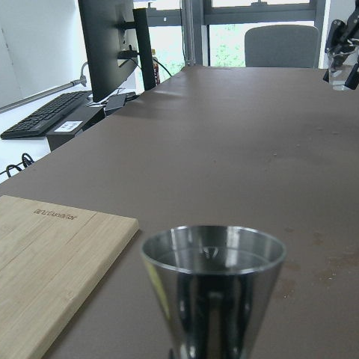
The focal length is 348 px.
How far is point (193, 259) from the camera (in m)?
0.136
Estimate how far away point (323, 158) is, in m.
0.630
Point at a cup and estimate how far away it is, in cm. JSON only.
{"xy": [212, 288], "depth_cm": 9.5}
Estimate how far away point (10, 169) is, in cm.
77.1
